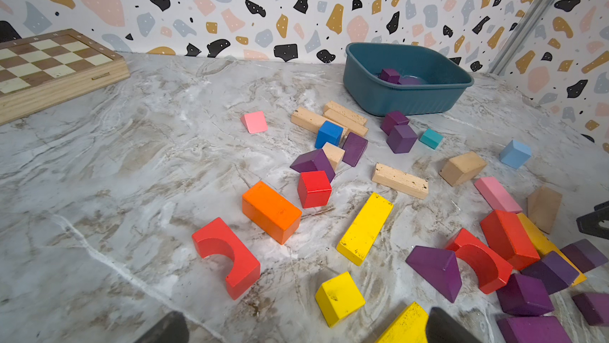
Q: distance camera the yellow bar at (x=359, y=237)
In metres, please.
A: Around 0.247 metres.
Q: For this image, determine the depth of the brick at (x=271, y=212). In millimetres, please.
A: It's 230 millimetres away.
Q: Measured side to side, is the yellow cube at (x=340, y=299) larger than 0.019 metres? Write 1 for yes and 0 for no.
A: 1
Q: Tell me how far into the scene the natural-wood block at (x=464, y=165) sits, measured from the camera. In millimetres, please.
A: The depth is 340 millimetres.
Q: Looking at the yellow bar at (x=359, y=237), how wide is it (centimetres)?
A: Somewhere near 2.8 centimetres.
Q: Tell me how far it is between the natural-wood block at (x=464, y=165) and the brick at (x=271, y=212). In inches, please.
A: About 11.2 inches, straight-line.
